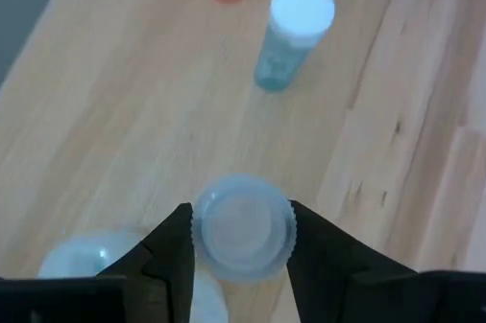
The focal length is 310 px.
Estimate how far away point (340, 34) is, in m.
0.192
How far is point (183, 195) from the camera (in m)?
0.174
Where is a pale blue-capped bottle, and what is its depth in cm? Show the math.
Pixel: (303, 9)
Endpoints: (266, 32), (316, 44)
Apparent span = sqrt((316 - 266)^2 + (44 - 32)^2) = 51 px
Physical span ≈ 2.1 cm
Depth = focal length * physical span / apparent span = 310 * 2.1 / 51 = 12.8 cm
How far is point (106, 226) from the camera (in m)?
0.171
